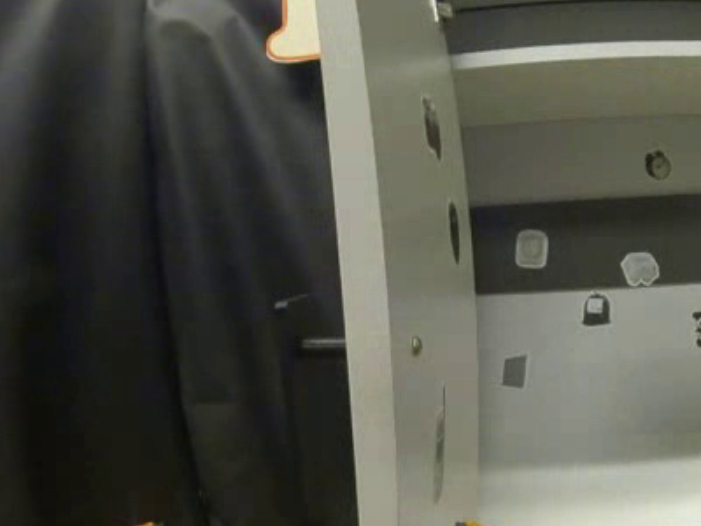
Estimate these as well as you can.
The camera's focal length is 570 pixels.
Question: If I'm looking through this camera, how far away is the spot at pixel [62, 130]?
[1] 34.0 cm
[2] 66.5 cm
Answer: 2

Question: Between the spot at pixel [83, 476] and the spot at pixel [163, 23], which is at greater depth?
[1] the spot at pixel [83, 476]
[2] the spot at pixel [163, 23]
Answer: 2

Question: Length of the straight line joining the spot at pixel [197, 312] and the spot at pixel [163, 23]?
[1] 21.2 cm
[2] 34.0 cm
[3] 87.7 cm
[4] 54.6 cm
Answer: 4

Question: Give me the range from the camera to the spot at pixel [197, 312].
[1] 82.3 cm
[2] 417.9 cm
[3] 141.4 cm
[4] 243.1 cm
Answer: 1

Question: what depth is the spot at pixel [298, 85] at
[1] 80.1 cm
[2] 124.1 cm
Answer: 1

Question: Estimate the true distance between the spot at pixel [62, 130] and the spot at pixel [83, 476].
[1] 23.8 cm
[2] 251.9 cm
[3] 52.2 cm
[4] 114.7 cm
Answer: 3

